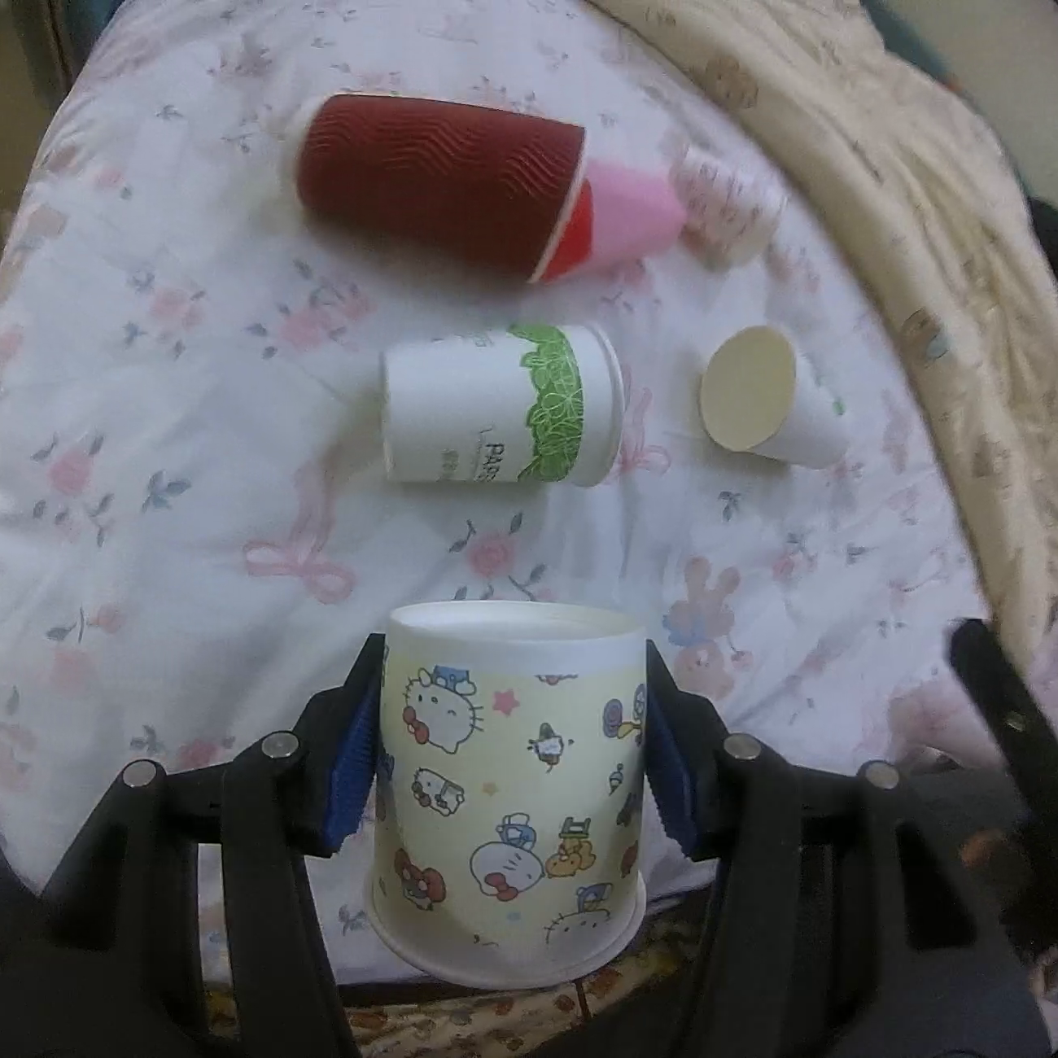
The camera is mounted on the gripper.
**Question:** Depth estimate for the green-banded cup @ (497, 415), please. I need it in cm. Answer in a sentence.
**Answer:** The green-banded cup @ (497, 415) sits about 17.0 cm away.

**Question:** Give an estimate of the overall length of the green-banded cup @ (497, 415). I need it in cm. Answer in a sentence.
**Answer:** I'd say 8.6 cm.

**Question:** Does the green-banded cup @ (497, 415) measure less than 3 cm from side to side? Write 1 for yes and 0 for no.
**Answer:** 0

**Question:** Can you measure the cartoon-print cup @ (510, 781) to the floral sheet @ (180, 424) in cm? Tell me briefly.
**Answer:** About 19.3 cm.

